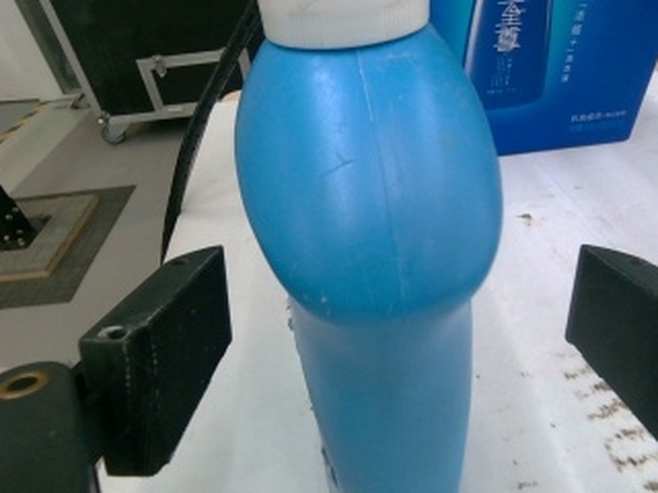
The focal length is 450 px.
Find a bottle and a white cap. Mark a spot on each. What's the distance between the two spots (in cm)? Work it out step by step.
Bottle: at (369, 171), depth ≈ 7.0 cm
White cap: at (317, 25), depth ≈ 7.4 cm
Gap across the image ≈ 2.6 cm
Depth gap = 7.4 - 7.0 = 0.4 cm
Total distance = √(gap across the image² + depth gap²) = √(2.6² + 0.4²) = 2.6 cm
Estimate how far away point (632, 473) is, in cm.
18.1
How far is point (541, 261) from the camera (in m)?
0.279
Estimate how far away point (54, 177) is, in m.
1.749
